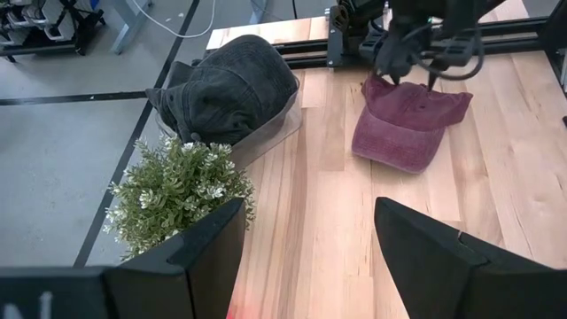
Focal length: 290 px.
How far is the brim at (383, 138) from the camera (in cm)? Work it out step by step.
True size ≈ 14.0 cm
Edges: (355, 131), (435, 152)
Size in the image = √((435 - 355)² + (152 - 131)²) = 83 px
Distance = focal length × true size / size in the image = 290 × 14.0 / 83 = 48.9 cm
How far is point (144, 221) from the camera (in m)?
0.336
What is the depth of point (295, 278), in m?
0.455
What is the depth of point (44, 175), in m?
1.967
